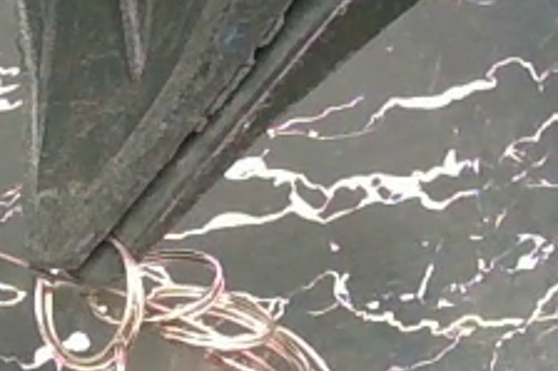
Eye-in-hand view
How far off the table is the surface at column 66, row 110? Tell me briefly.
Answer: It's 25.7 cm up.
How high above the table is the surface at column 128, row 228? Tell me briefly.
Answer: It's 24.6 cm up.
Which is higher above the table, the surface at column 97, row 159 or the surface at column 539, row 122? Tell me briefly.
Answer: It's the surface at column 97, row 159.
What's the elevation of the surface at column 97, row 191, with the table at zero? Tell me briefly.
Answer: Its height is 25.6 cm.
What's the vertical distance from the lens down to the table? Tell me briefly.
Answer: It's 38.0 cm up.
